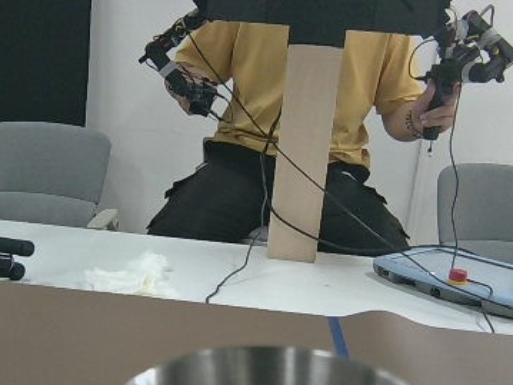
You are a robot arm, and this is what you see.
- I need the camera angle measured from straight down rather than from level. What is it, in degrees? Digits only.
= 80
